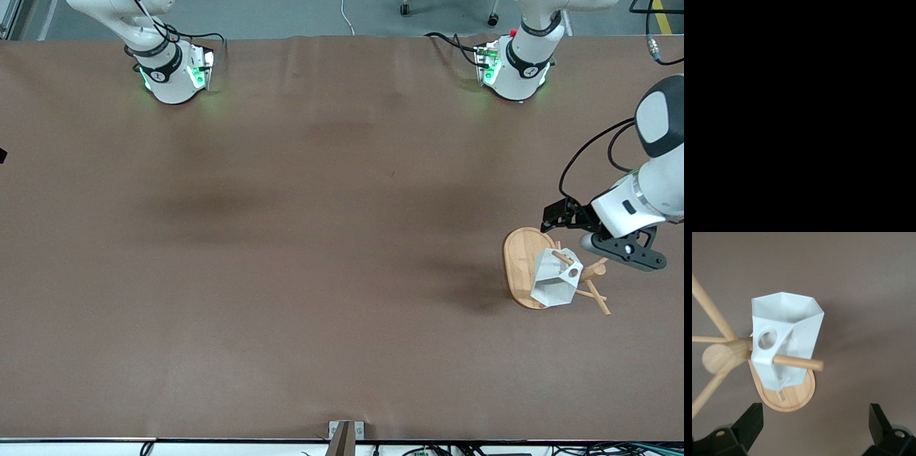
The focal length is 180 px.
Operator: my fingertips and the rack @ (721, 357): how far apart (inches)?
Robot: 3.7
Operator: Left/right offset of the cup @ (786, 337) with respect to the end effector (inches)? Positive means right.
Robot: -1.2
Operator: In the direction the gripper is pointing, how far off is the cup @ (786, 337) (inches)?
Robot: 0.7
